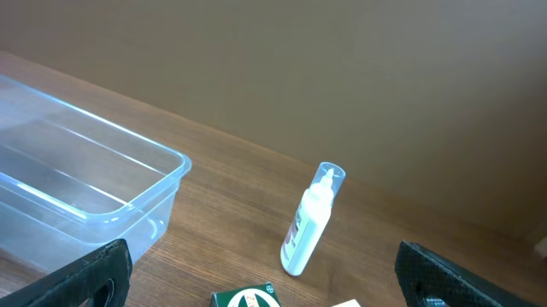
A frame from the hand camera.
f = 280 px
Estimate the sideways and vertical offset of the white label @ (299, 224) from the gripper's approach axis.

Right by 31 mm; down by 134 mm.

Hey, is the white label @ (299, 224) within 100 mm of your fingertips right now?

No.

